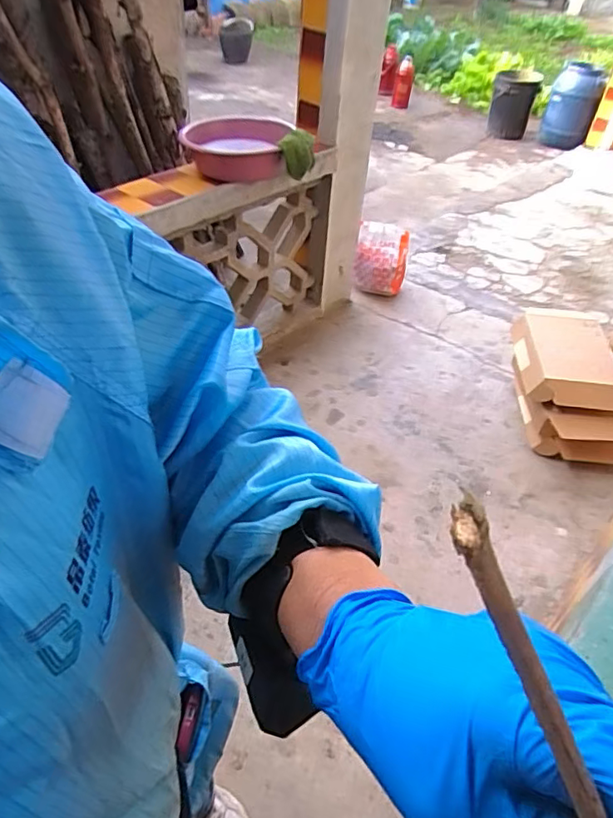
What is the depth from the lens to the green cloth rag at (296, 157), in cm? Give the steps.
Opposite edges: (296, 128), (296, 180)
True span parallel to the image plane ≈ 14.7 cm
Span in pixels = 180 − 128 = 52 px
Focal length ≈ 540 px
Depth = focal length × true span ÷ span in pixels = 540 × 14.7 ÷ 52 = 152.7 cm
